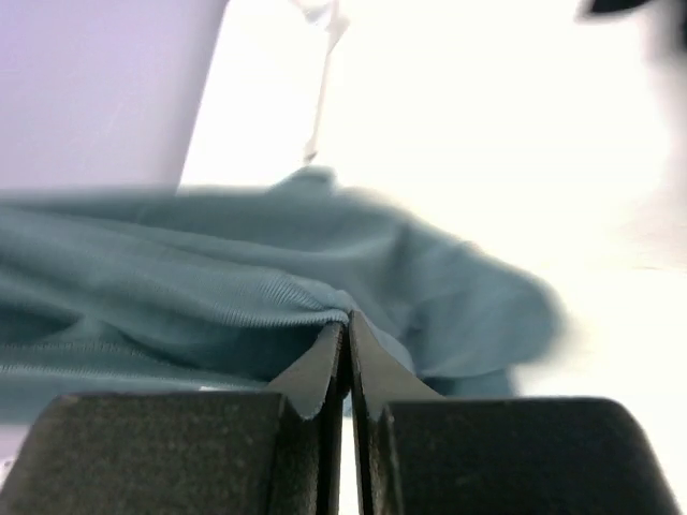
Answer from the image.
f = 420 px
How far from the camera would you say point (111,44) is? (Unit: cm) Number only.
70.5
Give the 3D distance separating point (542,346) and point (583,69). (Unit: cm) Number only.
21.8
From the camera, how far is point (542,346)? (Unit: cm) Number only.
29.8
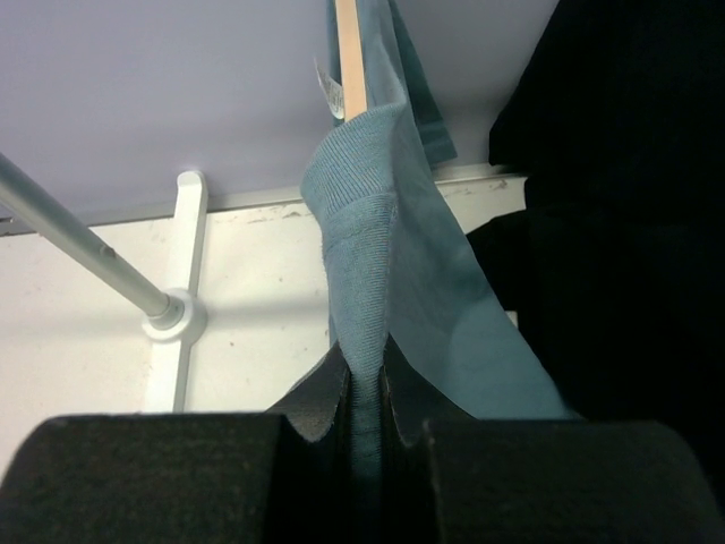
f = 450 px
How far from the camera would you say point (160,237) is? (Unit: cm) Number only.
52.1
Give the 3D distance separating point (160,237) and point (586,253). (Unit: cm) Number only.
45.2
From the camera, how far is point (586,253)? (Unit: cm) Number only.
34.3
